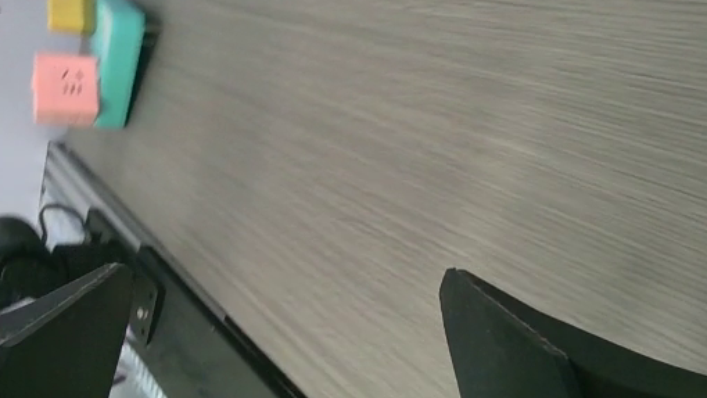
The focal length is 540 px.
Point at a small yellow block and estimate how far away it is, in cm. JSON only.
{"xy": [71, 4], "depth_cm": 55.4}
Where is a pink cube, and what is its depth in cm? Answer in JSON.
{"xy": [64, 79], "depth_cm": 53.5}
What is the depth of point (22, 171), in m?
0.78
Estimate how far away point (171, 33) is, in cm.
51.0
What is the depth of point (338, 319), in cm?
34.0
